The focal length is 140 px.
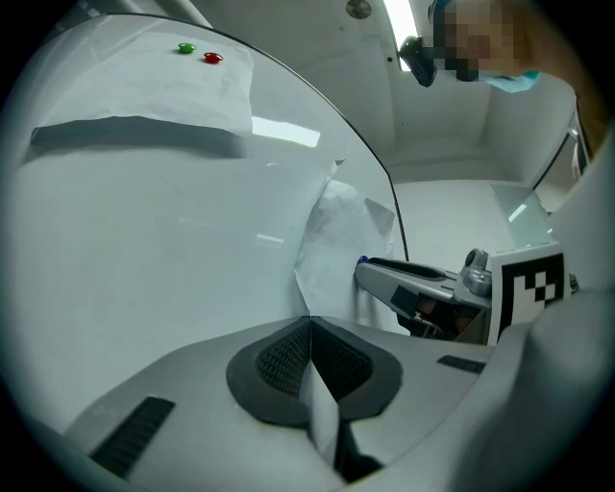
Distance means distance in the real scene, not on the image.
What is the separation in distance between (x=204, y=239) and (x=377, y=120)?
89.58 inches

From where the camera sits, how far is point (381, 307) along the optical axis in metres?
0.194

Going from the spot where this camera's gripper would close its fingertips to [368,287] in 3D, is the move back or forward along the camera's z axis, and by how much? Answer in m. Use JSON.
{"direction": "forward", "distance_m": 0.039}

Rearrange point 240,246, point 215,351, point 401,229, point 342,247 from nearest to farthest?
point 215,351 → point 240,246 → point 342,247 → point 401,229

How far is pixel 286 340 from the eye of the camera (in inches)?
2.99

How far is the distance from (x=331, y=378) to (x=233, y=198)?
13.9cm

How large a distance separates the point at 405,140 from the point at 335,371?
8.526 feet

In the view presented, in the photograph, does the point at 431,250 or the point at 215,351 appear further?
the point at 431,250

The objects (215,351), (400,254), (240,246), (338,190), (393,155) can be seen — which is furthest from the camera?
(393,155)

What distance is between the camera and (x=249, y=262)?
0.292 feet

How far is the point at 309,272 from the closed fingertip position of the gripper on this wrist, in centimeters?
3.3

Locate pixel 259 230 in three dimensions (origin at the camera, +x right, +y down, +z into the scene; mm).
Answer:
(-34, -11, 100)

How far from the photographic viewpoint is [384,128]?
1.460 m

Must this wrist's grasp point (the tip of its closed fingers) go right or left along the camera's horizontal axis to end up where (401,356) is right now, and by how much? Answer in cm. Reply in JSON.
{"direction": "right", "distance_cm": 3.5}

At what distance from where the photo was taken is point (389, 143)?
1610 mm

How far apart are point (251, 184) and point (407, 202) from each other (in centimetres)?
171.0

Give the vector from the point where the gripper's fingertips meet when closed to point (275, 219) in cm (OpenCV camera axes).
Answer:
(-3.4, -7.4, 0.1)

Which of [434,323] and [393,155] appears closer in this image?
[434,323]

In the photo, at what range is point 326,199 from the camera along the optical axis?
158mm

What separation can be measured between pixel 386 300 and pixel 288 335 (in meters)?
0.105

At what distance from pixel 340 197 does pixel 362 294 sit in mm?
125

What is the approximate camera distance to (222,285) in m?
0.074

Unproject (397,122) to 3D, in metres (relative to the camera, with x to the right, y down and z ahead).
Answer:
(1.184, -1.641, 1.398)

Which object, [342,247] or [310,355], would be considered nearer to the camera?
[310,355]

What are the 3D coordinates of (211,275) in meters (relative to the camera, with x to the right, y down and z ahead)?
(-0.054, 0.017, 0.072)

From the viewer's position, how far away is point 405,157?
1.614 metres

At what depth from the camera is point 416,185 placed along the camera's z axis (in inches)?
53.52
